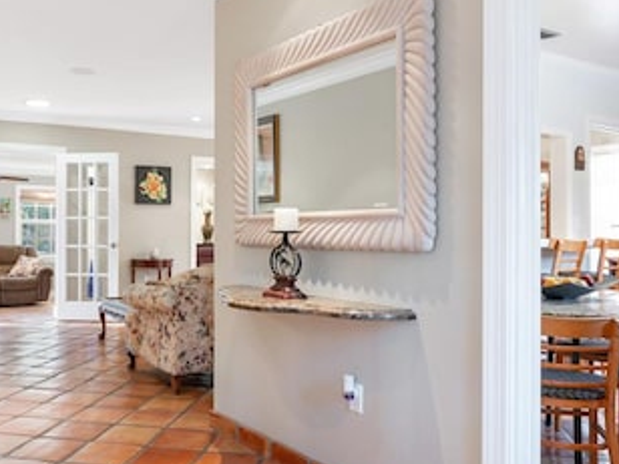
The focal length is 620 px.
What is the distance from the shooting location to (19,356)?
17.0ft

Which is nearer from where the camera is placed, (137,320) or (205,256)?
(137,320)

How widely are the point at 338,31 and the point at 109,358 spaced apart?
3765mm

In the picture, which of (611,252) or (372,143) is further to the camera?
(611,252)

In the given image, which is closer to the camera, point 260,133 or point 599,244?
point 260,133

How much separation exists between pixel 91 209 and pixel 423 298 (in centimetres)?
628

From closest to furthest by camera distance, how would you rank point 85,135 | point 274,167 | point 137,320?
point 274,167 < point 137,320 < point 85,135

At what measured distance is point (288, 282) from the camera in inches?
106

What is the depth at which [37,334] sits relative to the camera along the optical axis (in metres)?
6.39

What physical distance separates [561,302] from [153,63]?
145 inches

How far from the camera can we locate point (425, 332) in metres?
2.25

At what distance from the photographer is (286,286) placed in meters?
2.69

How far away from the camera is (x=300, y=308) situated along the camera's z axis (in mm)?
2386

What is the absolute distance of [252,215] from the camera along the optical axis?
3038mm

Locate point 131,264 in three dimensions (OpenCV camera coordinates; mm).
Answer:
(-2337, 424, 7850)

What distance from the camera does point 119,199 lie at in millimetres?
7781

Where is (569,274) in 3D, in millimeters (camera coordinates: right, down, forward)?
(1904, 321, 4884)

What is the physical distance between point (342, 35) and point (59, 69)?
143 inches

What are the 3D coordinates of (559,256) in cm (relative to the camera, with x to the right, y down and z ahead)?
(192, 20, 511)

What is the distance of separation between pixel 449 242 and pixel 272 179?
1075 millimetres

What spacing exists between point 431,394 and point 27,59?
4.33 m

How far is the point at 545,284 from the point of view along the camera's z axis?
3.26 metres

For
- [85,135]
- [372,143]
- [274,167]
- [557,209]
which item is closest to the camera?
[372,143]
